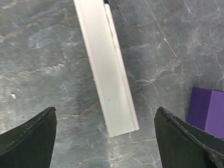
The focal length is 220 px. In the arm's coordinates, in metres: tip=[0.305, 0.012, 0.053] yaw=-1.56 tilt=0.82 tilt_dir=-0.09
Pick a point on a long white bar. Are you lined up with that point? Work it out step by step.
Long white bar: pixel (102, 50)
Going straight down, the gripper lands at: (103, 106)
Offset right in the image ≈ -0.002 m
Offset up in the image ≈ 0.042 m
Image right, in the arm's axes = (cos(yaw), sin(yaw)) = (cos(-1.56), sin(-1.56)) = (0.011, -1.000)
Image up, in the arm's axes = (-sin(yaw), cos(yaw)) = (1.000, 0.011)
Move = offset right × image right + offset up × image up = -0.002 × (0.011, -1.000) + 0.042 × (1.000, 0.011) = (0.042, 0.002) m
Goal = tip + move = (0.305, 0.012) + (0.042, 0.002) = (0.347, 0.014) m
Distance to move = √(0.042² + 0.002²) = 0.042 m
Lined up (within 0.02 m)? 0.042 ≥ 0.02, so no
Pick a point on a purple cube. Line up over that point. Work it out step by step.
Purple cube: pixel (217, 113)
Going straight down, the gripper lands at: (103, 106)
Offset right in the image ≈ 0.092 m
Offset up in the image ≈ -0.007 m
Image right, in the arm's axes = (cos(yaw), sin(yaw)) = (cos(-1.56), sin(-1.56)) = (0.011, -1.000)
Image up, in the arm's axes = (-sin(yaw), cos(yaw)) = (1.000, 0.011)
Move = offset right × image right + offset up × image up = 0.092 × (0.011, -1.000) + (-0.007) × (1.000, 0.011) = (-0.006, -0.092) m
Goal = tip + move = (0.305, 0.012) + (-0.006, -0.092) = (0.299, -0.080) m
Distance to move = √((-0.006)² + (-0.092)²) = 0.092 m
Already lined up (within 0.02 m)? 0.092 ≥ 0.02, so no
